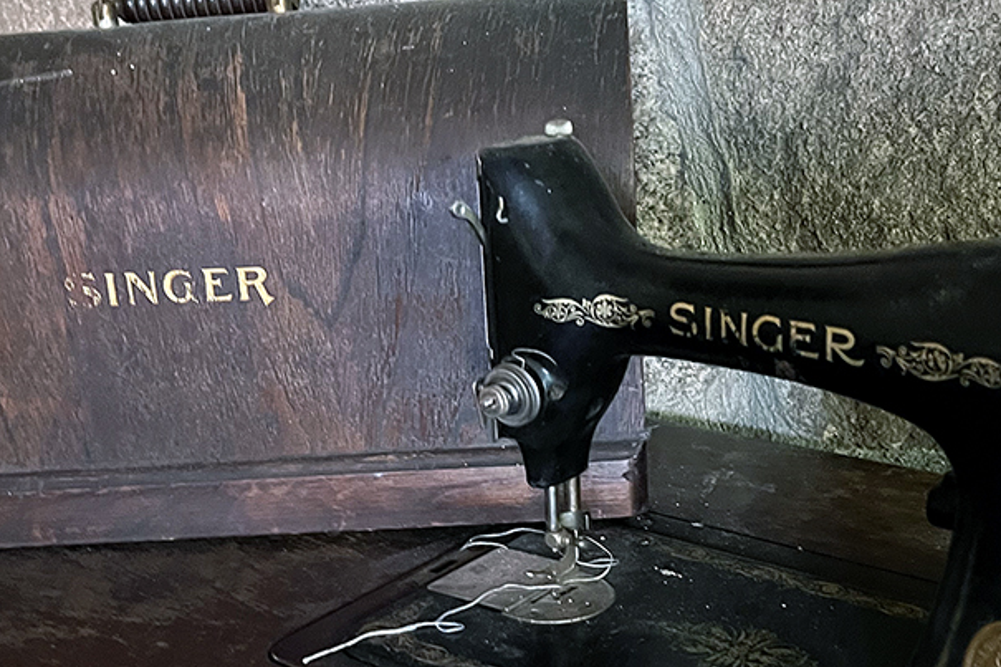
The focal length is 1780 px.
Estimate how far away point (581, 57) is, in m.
0.80
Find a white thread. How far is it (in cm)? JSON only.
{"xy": [465, 606], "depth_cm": 76.0}
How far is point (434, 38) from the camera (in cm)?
82.3
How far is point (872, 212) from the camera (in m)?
0.92
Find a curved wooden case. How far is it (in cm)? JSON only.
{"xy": [149, 273], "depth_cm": 82.9}
